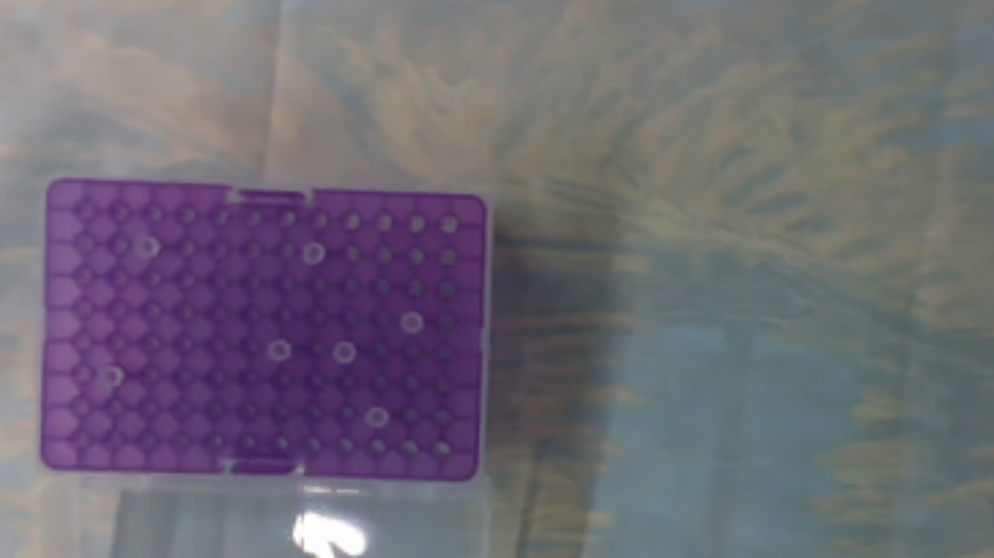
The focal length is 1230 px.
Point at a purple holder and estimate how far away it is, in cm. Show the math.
Location: (264, 332)
Opposite edges: (46, 324), (486, 337)
Size in pixels = √((486 - 46)² + (337 - 324)²) = 440 px
Physical size ≈ 12.0 cm
Distance from the camera = focal length · physical size / size in pixels = 1230 · 12.0 / 440 = 33.5 cm
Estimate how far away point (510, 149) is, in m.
0.383
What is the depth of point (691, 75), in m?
0.383
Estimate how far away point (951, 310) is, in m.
0.386
